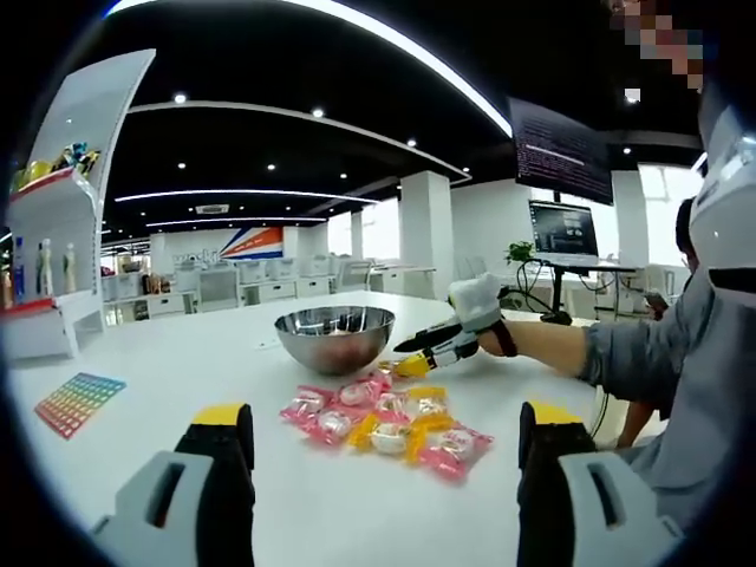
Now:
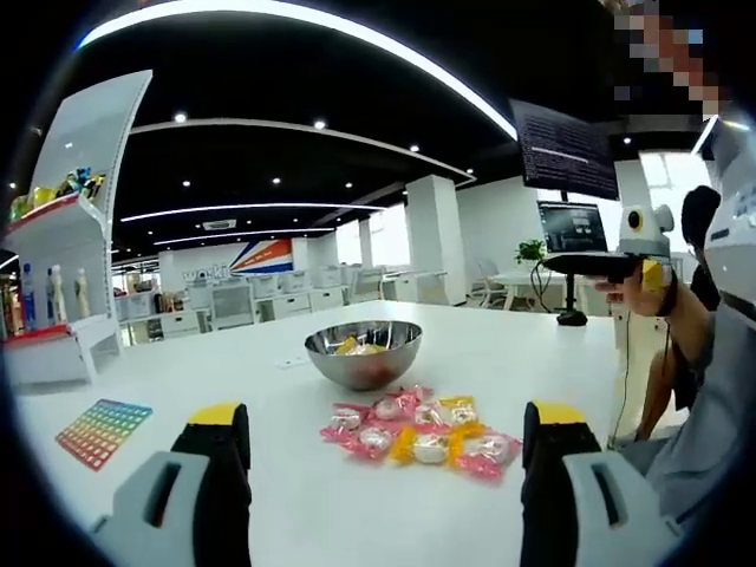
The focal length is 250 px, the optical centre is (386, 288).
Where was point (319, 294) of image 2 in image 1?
[306, 283]
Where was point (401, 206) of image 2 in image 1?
[394, 200]
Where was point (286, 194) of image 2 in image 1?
[280, 181]
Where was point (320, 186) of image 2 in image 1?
[315, 175]
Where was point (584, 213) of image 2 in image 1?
[576, 215]
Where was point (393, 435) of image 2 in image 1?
[354, 421]
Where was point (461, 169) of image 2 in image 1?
[457, 167]
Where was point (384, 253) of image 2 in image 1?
[374, 246]
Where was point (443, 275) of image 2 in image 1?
[432, 272]
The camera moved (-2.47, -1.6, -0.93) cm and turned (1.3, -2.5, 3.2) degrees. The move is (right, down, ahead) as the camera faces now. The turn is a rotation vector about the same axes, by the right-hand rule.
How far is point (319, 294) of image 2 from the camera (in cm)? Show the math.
Match in image 1: (306, 283)
Lens distortion: small
With the camera's turn undone = (306, 283) rotated by (-1.3, 2.5, -3.2) degrees = (318, 293)
Shift in x = 318 - 319 = -1 px, too small to triangulate
Depth by eye ≈ 259.8 cm
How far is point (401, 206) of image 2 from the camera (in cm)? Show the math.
Match in image 1: (394, 200)
Lens distortion: small
With the camera's turn undone = (394, 200) rotated by (-1.3, 2.5, -3.2) degrees = (400, 206)
Shift in x = 400 - 401 = -1 px, too small to triangulate
Depth by eye ≈ 555.2 cm
